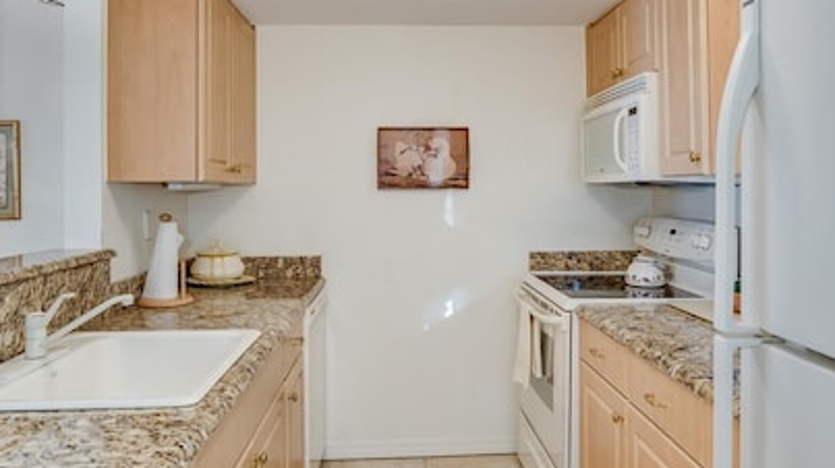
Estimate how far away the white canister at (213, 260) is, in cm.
272.9
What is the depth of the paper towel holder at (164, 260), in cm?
230.9
